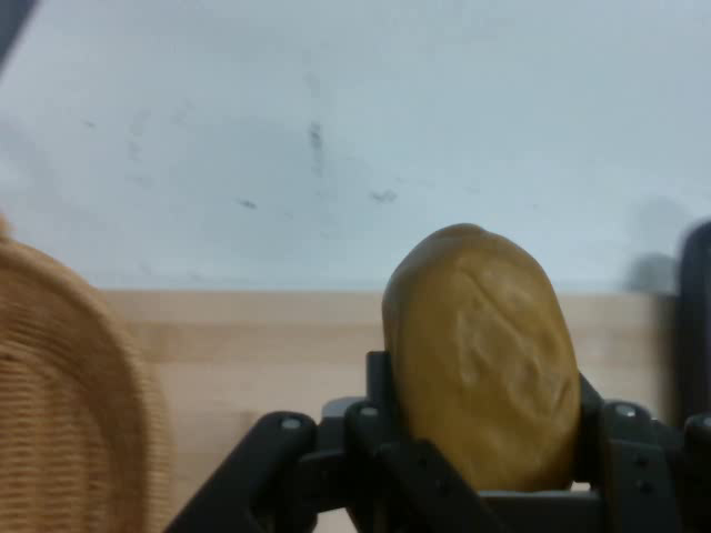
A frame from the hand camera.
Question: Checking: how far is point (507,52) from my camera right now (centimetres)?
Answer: 45.3 centimetres, roughly.

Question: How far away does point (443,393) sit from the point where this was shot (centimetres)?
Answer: Estimated at 13.8 centimetres.

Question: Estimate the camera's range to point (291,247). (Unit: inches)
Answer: Close to 15.9 inches.

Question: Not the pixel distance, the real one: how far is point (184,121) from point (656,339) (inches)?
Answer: It comes to 12.1 inches.

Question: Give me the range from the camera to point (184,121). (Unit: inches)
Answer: Roughly 16.9 inches from the viewpoint.

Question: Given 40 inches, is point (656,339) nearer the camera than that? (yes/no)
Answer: yes

